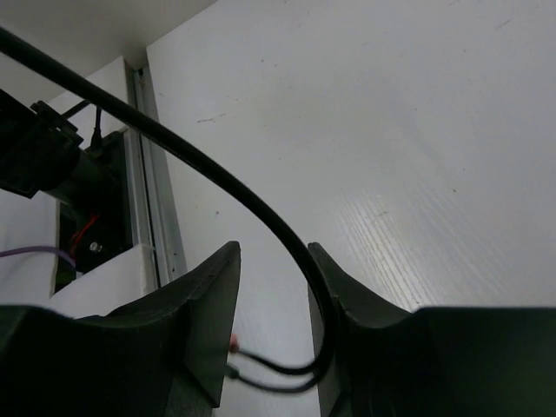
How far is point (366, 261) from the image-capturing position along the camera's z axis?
26.6cm

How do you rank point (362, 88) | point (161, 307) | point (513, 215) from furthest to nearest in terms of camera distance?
point (362, 88), point (513, 215), point (161, 307)

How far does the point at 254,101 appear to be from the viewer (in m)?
0.41

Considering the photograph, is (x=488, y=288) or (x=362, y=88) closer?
(x=488, y=288)

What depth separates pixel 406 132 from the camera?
0.31m

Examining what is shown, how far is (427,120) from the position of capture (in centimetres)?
30.7

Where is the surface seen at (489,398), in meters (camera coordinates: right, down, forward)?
(0.017, 0.016, 0.029)

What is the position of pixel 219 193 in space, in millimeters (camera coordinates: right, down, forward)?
(-70, -13, 359)

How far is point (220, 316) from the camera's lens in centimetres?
10.8

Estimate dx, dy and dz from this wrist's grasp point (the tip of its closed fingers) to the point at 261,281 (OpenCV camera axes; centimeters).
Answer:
(-1.5, 4.5, 14.3)

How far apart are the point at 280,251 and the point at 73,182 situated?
0.806 feet

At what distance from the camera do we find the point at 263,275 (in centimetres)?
29.4

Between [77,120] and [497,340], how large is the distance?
635mm

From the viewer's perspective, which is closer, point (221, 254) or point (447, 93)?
point (221, 254)

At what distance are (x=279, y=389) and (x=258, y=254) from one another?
110 mm

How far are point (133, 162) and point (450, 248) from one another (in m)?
0.38

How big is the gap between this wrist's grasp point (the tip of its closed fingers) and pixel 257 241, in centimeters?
16.5

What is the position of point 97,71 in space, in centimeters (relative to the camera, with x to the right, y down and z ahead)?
(-32.6, -23.3, 58.5)

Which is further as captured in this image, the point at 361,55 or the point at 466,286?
the point at 361,55

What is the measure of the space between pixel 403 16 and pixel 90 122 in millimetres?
462

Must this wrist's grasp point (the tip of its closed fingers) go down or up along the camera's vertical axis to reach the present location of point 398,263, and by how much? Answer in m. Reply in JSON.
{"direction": "down", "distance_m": 0.024}

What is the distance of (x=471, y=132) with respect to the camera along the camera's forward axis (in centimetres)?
28.5

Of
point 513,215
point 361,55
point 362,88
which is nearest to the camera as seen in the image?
point 513,215

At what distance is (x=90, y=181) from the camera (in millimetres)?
383

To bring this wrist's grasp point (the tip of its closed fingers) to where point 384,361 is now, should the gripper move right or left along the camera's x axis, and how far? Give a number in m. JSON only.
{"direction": "right", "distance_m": 0.019}

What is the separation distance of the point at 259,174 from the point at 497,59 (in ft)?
0.81

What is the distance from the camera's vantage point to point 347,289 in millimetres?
90
